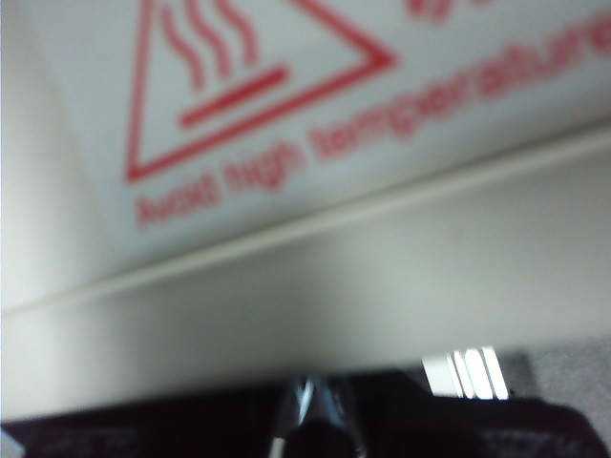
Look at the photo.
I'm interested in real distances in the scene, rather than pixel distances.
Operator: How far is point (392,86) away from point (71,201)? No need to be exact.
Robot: 6 cm
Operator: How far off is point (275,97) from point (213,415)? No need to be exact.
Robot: 5 cm
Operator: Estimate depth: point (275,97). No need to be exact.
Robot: 7 cm
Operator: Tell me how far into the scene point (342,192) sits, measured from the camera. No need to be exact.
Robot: 7 cm
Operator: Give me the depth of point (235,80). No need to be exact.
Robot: 7 cm
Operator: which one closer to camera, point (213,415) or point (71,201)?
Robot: Point (213,415)
